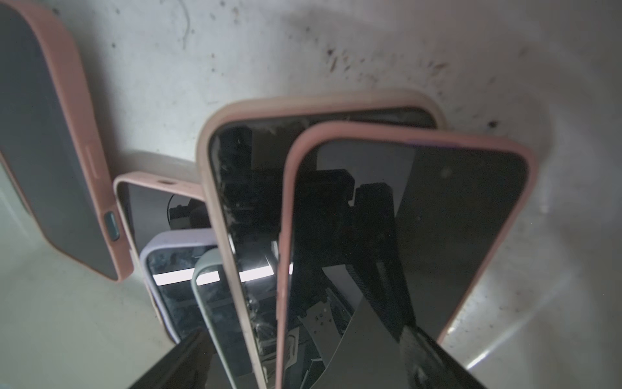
- Where does the phone at pixel x=52, y=159 sit relative to the end effector, in its frame, along all three axes?
Options: 14.2 cm to the left, 5.5 cm up and 5.4 cm forward | 14.2 cm to the left, 5.5 cm down and 5.4 cm forward | 14.2 cm to the right, 5.5 cm down and 5.4 cm forward | 14.2 cm to the right, 5.5 cm up and 5.4 cm forward
- 14.2 cm to the left, 5.5 cm up and 5.4 cm forward
